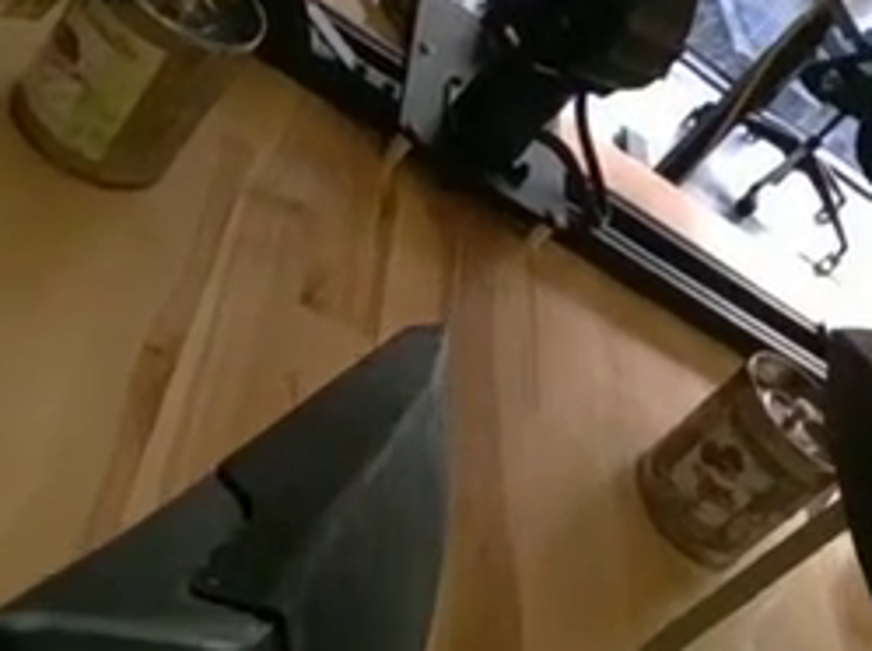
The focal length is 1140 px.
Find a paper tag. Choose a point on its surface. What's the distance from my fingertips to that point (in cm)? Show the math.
Where the fingertips would meet: at (667, 363), depth: about 10.9 cm
Paper tag: at (92, 71), depth: about 47.5 cm
Ahead = object depth - fingertip depth = 47.5 - 10.9 = 36.6 cm
Right of the fingertips: about -20.5 cm
Down from the fingertips: about -6.0 cm
Distance = sqrt(ahead^2 + right^2 + down^2) = sqrt(36.6^2 + (-20.5)^2 + (-6.0)^2) = 42.4 cm
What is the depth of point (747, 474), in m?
0.573
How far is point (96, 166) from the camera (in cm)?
49.6
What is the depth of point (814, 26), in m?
2.626
